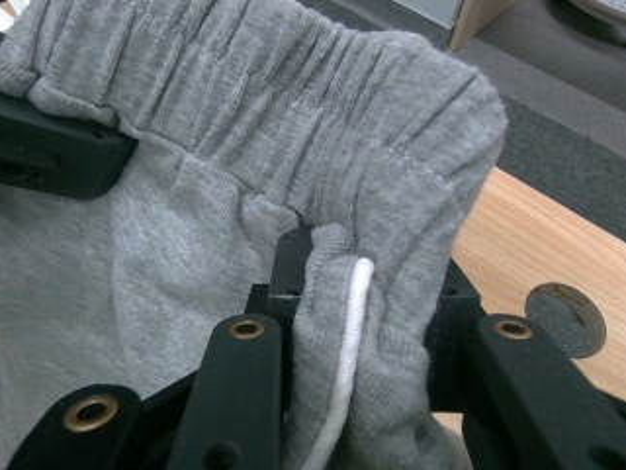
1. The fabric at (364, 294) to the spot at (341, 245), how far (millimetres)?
13 mm
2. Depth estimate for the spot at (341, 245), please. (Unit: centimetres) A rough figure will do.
8 cm
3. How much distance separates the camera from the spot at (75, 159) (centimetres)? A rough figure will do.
9 cm
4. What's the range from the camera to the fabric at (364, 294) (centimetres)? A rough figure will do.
7 cm
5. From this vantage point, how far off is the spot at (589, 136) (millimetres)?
1220 mm
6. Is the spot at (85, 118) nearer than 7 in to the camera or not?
yes
